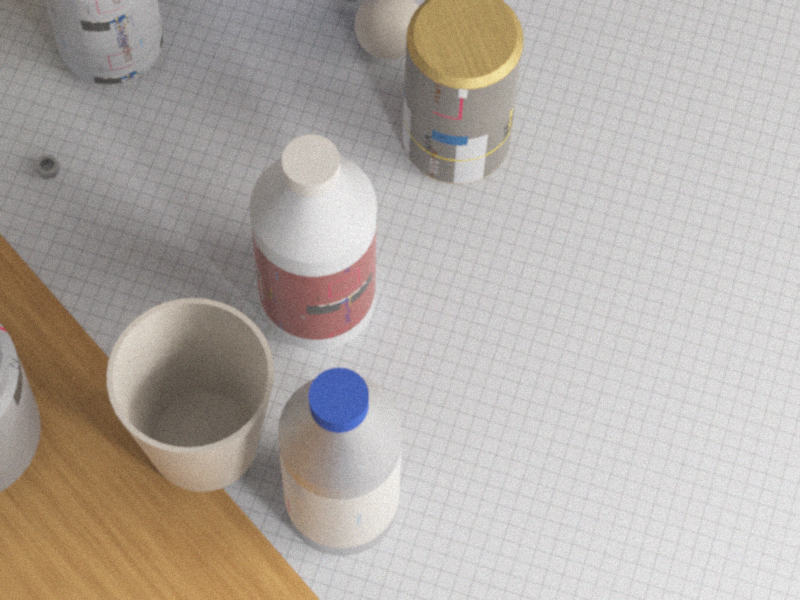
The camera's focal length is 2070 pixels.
The camera sees the ball seen at (384, 26) at a depth of 125.6 cm.
A straight line from the ball seen at (384, 26) to the nut seen at (45, 161) would be 22.1 cm long.
From the lens, the nut seen at (45, 161) is about 125.4 cm away.
The surface at (467, 160) lies at roughly 122.5 cm from the camera.
In camera coordinates, the bottle seen at (314, 245) has a depth of 109.5 cm.
Looking through the camera, the cup seen at (193, 390) is about 118.8 cm away.
Comparing how far the surface at (518, 374) and the surface at (326, 452) are from the camera, the farther is the surface at (518, 374).
